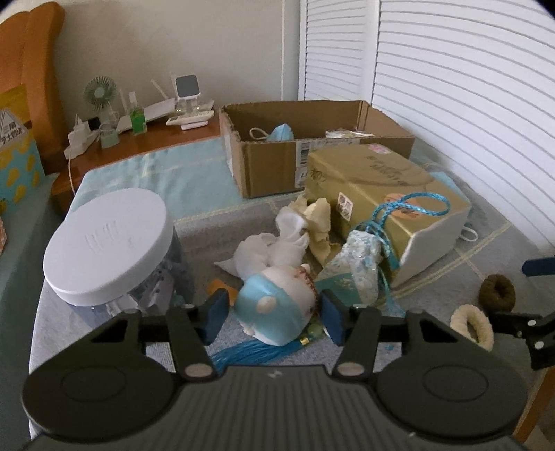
1. Depth estimate for the cardboard carton at pixel (355, 184), please. No need to be exact.
19 centimetres
2. teleop here, will the round plush toy at pixel (274, 306) fit between the pads at 2 centimetres open? Reply YES or NO.
NO
3. Based on this photo, what's the distance between the cardboard carton at pixel (355, 184) and the round plush toy at pixel (274, 306)? No need to be exact.
11 centimetres
4. Depth of the round plush toy at pixel (274, 306) from the viewer? No need to be exact.
13 centimetres
